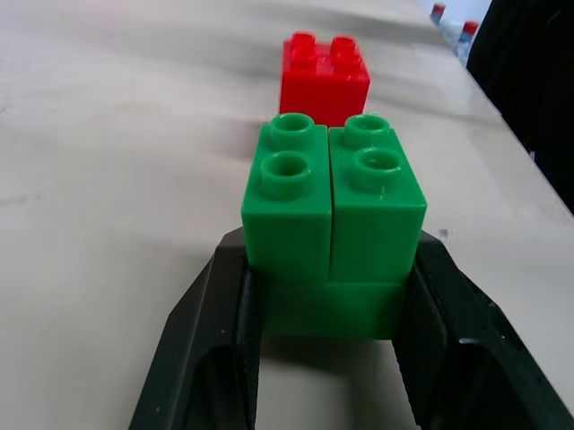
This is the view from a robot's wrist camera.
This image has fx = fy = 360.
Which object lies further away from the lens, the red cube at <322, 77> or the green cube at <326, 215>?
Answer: The red cube.
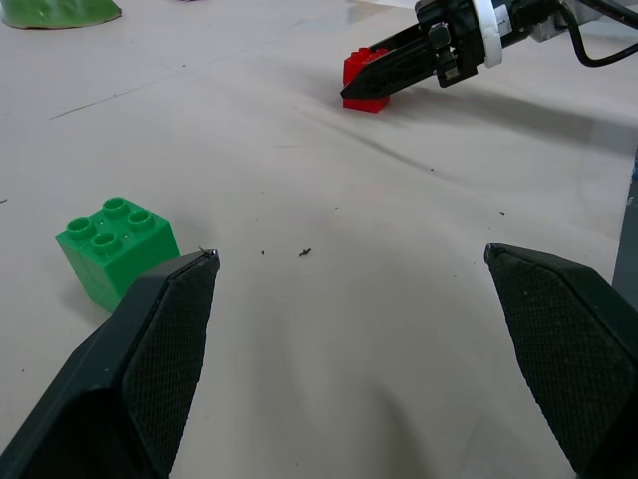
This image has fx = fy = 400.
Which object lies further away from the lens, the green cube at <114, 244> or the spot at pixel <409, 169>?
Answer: The spot at pixel <409, 169>.
